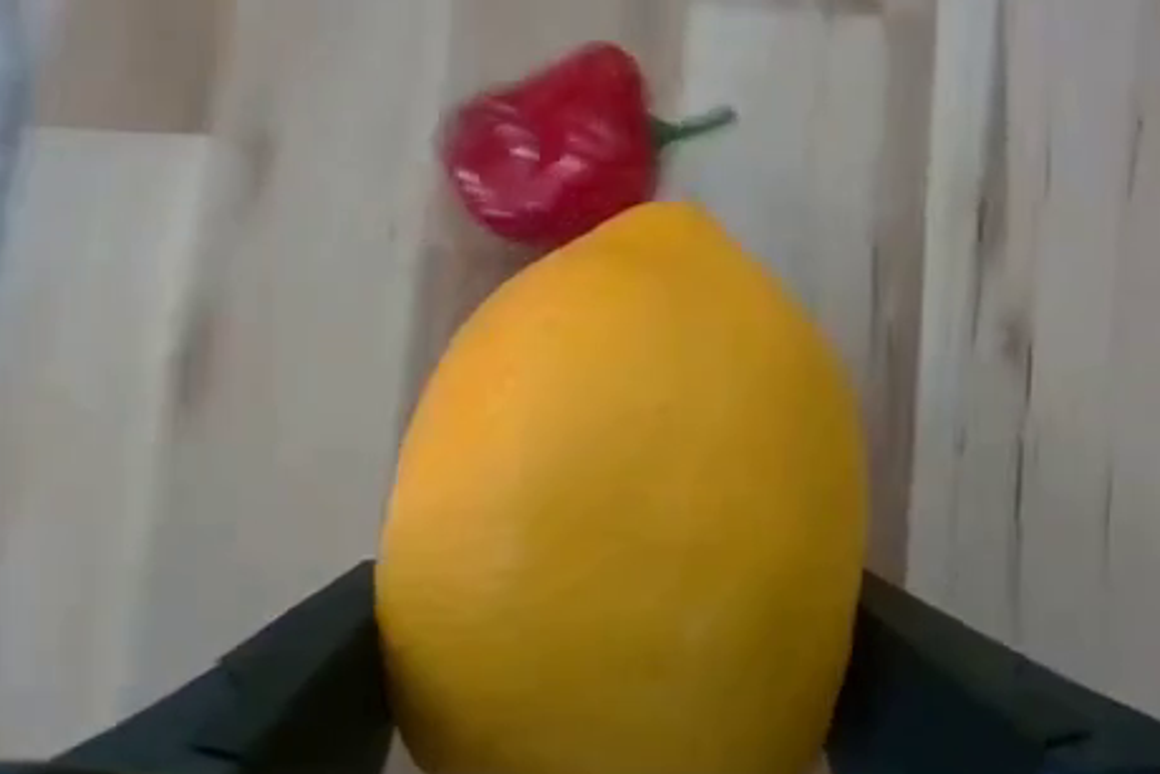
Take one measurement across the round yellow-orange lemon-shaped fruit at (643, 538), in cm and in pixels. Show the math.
True span: about 4.9 cm
Edges: (394, 489), (859, 582)
Span in pixels = sqrt((859 - 394)^2 + (582 - 489)^2) = 474 px
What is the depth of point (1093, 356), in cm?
13.4
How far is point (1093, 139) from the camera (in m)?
0.138
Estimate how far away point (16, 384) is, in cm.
15.2
